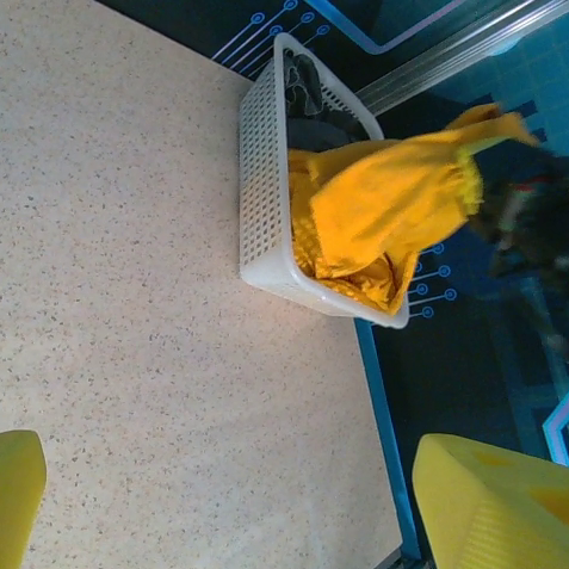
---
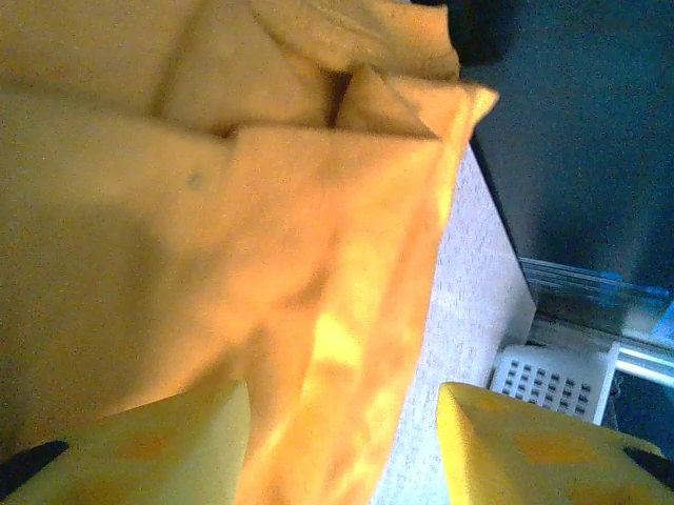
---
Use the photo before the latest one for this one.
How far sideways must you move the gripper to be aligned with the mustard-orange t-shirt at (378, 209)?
14.4 cm right.
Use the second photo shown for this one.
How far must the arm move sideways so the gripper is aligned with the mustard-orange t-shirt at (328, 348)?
0.5 cm left.
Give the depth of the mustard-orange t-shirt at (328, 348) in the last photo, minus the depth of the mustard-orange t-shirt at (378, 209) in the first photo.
-30.2 cm.
